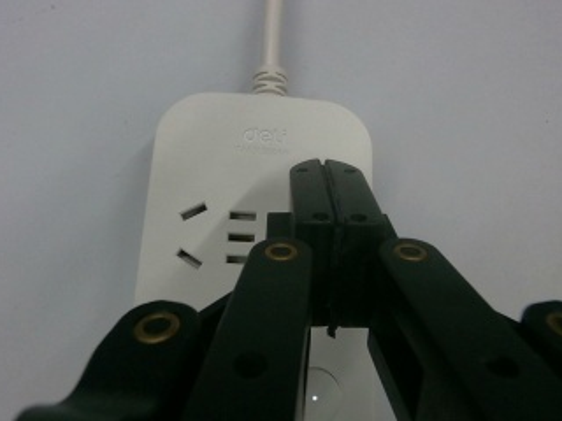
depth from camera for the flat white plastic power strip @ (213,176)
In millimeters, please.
Close to 116 mm.

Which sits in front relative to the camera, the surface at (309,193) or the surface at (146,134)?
The surface at (309,193), by the look of it.

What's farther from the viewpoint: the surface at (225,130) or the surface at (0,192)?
That would be the surface at (0,192).

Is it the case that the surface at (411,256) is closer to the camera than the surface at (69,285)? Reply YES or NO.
YES

